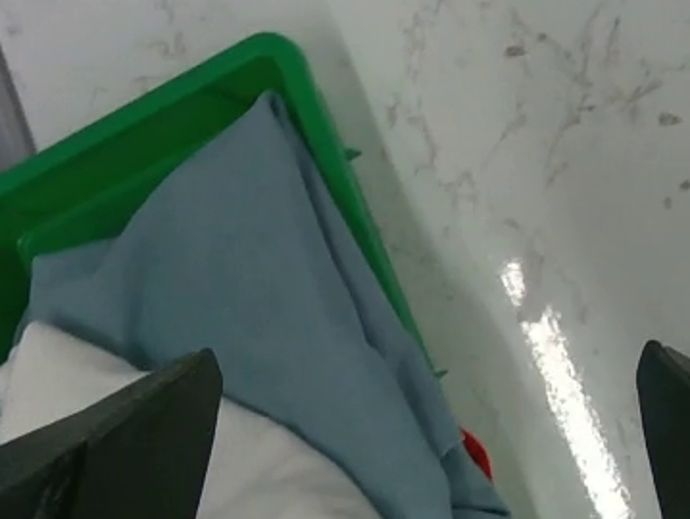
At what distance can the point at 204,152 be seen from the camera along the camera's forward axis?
1.217 ft

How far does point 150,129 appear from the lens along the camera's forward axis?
0.405 metres

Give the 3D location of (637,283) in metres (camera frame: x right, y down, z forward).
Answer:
(0.147, 0.012, 0.367)

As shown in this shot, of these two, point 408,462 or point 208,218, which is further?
point 208,218

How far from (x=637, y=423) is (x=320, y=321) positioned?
17.6 cm

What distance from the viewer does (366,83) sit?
41.3cm

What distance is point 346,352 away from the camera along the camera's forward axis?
308 mm

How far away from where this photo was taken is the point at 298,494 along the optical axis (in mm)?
310

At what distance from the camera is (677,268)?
0.360 metres

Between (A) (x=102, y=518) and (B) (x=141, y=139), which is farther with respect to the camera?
(B) (x=141, y=139)

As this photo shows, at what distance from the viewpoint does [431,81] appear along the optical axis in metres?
0.400

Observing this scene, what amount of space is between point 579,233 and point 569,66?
8.5 centimetres

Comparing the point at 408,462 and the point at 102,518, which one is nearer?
the point at 102,518

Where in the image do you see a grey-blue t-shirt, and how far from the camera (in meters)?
(270,302), 0.338 meters

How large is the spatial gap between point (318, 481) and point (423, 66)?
0.221 metres

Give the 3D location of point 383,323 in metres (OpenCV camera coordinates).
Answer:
(0.016, 0.027, 0.314)

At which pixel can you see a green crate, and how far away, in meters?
(98, 148), 0.405 meters

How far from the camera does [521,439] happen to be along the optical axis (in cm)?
39.1
